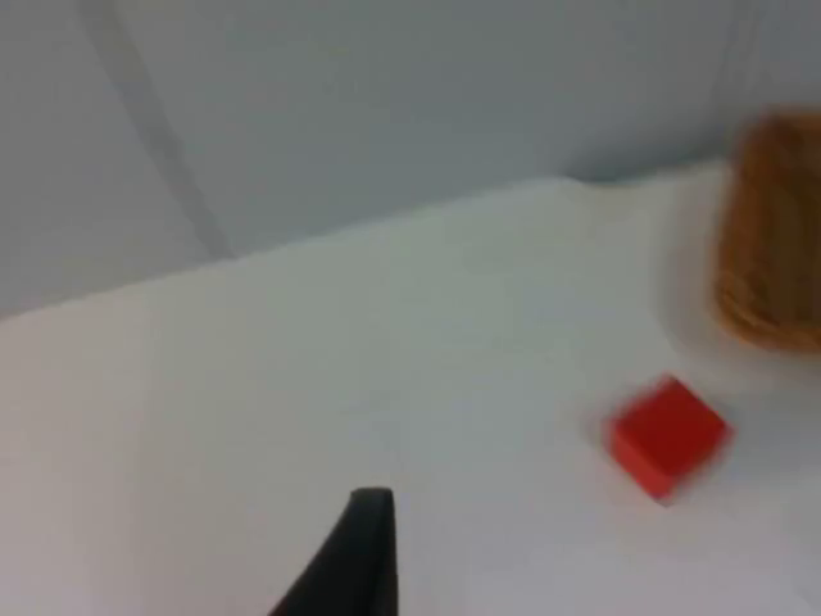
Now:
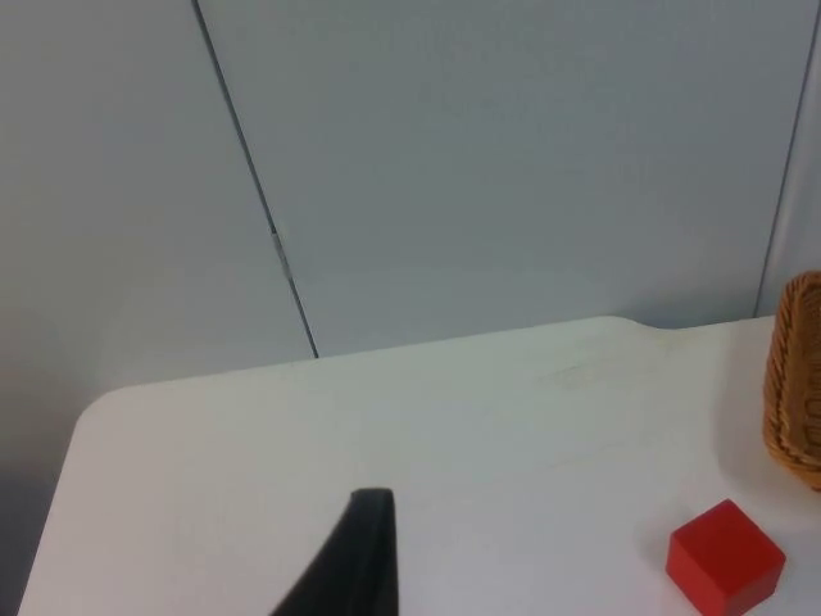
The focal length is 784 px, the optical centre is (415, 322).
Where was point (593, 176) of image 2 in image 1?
out of view
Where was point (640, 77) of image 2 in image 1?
out of view
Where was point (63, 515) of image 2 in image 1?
out of view
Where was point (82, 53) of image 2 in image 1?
out of view
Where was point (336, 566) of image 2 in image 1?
on the gripper
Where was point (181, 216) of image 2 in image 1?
out of view
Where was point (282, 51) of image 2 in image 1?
out of view
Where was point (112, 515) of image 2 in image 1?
out of view
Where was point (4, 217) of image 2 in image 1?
out of view
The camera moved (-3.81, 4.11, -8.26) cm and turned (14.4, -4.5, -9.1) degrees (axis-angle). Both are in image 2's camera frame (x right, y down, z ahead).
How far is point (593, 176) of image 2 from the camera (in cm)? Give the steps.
In image 1: out of view, so can't triangulate
Depth ≈ 59.4 cm
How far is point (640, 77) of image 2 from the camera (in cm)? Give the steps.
In image 1: out of view, so can't triangulate
Depth ≈ 53.8 cm
